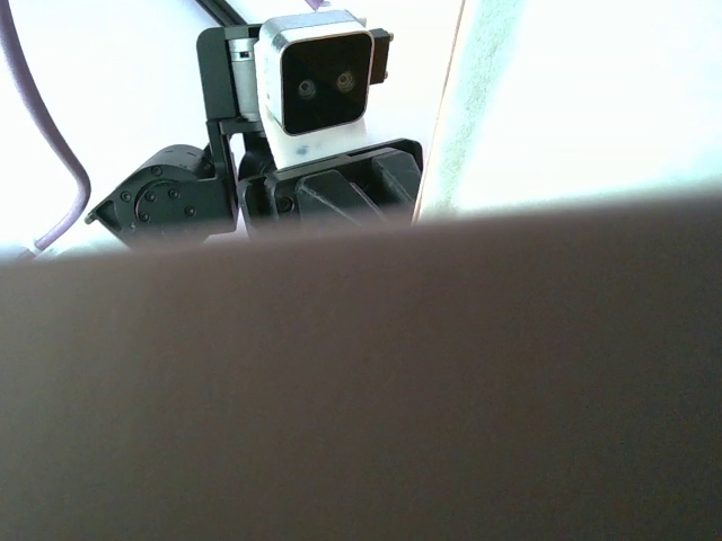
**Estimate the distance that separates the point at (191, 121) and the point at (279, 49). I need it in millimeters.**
Roughly 686 millimeters in a straight line.

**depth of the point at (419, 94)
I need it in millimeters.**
Estimated at 696 millimeters.

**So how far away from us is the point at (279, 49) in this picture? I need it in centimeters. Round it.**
The camera is 18 centimeters from the point at (279, 49).

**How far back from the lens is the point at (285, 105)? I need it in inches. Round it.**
I'd say 8 inches.

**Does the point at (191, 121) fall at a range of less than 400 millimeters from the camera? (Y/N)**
N

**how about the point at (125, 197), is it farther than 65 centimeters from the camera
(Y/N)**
N

